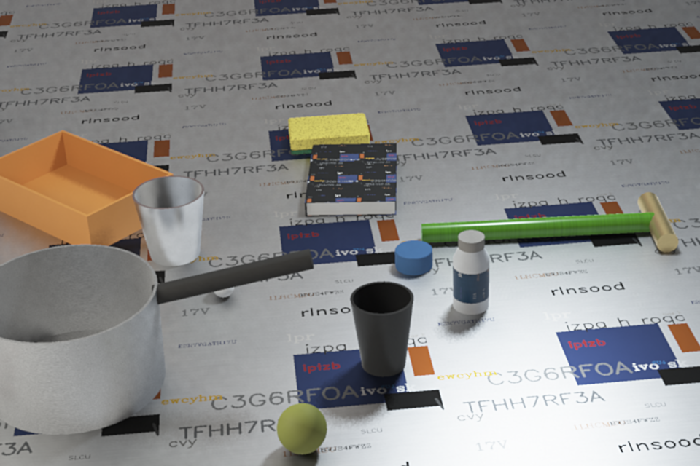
[request] Looking at this photo, what's the depth of the bottle at <471, 274>? [metres]
[reply] 1.56 meters
[request] The ball at <302, 428> and point <107, 107>: which of them is farther from the lens?
[reply] point <107, 107>
[request] Taking depth into account, what's the distance between the bottle at <471, 274> and point <299, 435>? [metres]
[reply] 0.32 meters
